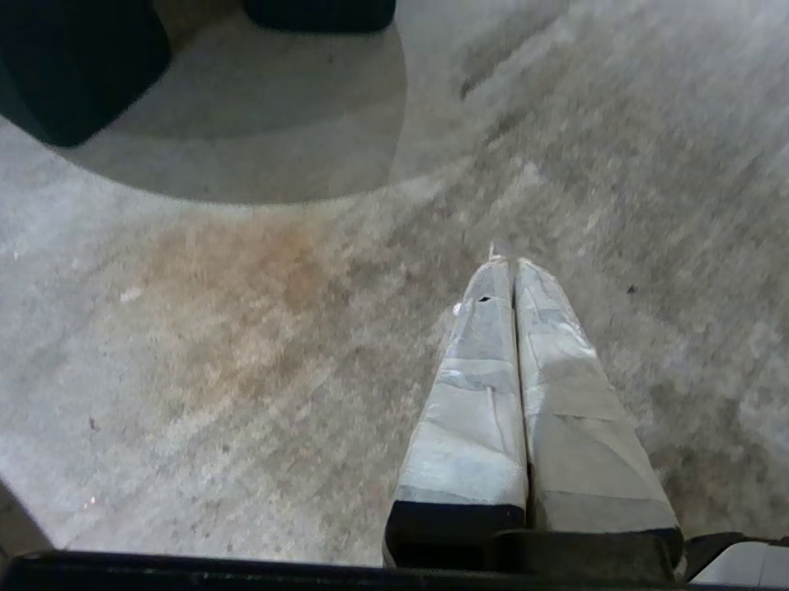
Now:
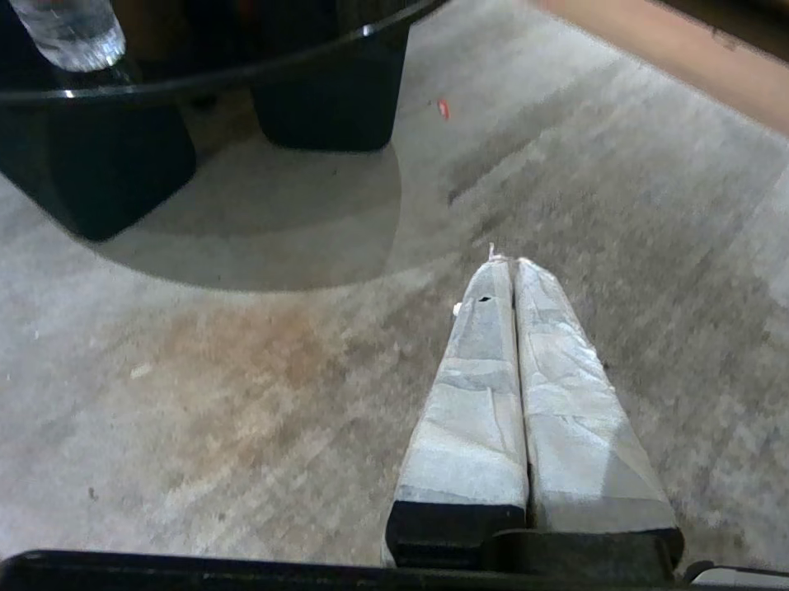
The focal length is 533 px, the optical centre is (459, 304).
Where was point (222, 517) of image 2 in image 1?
[226, 448]
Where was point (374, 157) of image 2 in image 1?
[375, 41]
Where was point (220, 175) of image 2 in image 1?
[199, 65]
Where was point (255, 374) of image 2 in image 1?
[251, 298]
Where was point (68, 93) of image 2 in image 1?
out of view
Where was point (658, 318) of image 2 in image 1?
[693, 234]
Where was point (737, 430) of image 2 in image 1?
[770, 361]
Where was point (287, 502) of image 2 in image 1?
[291, 434]
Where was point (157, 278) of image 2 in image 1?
[139, 189]
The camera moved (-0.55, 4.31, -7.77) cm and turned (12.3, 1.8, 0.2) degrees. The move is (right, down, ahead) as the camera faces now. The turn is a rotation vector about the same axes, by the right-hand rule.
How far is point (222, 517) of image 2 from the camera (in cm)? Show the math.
Match in image 1: (226, 448)
Lens distortion: small
Corrected for the turn = (226, 448) rotated by (-12.3, -1.8, -0.2) degrees = (185, 585)
Shift in y = 585 - 517 = 68 px
Pixels from centre = 585 - 304 = 281 px
Depth = (focal length · move down - pixels from centre · move ahead) / shift = (533 · 4.31 - 281 · (-7.77)) / 68 = (2297.23 - (-2183.37)) / 68 = 4480.6 / 68 = 65.9 cm
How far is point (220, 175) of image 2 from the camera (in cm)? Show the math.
Match in image 1: (199, 65)
Lens distortion: small
Corrected for the turn = (199, 65) rotated by (-12.3, -1.8, -0.2) degrees = (196, 190)
Shift in x = 196 - 220 = -24 px
Pixels from centre = 196 - 459 = -263 px
Depth = (focal length · move right - pixels from centre · move ahead) / shift = (533 · (-0.55) - (-263) · (-7.77)) / (-24) = (-293.15 - 2043.51) / (-24) = -2336.66 / (-24) = 97.4 cm
